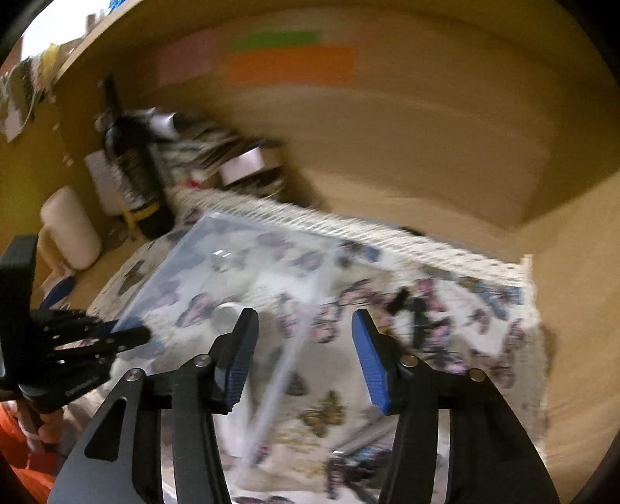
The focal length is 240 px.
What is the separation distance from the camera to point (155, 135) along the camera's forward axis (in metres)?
0.284

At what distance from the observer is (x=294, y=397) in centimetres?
19.5

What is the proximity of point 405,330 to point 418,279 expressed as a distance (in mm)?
78

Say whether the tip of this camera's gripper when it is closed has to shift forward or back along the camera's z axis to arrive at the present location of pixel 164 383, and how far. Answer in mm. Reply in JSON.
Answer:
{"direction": "back", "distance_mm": 64}

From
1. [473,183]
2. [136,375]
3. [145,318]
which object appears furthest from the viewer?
[473,183]

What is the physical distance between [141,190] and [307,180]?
27.5 cm

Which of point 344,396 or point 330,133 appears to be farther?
point 330,133

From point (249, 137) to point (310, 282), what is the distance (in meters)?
0.271

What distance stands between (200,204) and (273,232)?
0.444 feet

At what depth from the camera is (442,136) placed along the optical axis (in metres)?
0.260

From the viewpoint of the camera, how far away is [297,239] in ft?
1.081

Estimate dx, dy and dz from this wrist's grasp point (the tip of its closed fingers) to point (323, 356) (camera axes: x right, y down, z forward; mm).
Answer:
(19, 62, 95)

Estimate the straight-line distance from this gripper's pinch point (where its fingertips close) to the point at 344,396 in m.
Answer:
0.120

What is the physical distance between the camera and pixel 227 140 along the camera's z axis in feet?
1.109

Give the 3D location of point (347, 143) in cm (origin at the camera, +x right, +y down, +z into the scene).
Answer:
(6.6, -17.1, 32.6)

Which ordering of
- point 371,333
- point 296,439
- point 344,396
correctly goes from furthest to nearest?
point 344,396
point 296,439
point 371,333

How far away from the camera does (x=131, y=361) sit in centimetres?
20.2

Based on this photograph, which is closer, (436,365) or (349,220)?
(436,365)

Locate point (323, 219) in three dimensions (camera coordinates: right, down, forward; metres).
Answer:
(0.027, -0.053, 0.333)

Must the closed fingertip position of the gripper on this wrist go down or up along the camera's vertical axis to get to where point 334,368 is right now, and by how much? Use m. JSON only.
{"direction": "down", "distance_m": 0.072}

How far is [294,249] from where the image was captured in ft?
1.046

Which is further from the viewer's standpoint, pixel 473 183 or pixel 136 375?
pixel 473 183

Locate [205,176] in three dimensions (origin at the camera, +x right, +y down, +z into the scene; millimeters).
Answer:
(-151, -124, 332)

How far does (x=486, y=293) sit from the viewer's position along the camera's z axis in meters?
0.258

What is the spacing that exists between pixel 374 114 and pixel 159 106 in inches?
17.17

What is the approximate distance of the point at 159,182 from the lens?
0.326m

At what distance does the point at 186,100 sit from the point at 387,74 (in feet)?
1.179
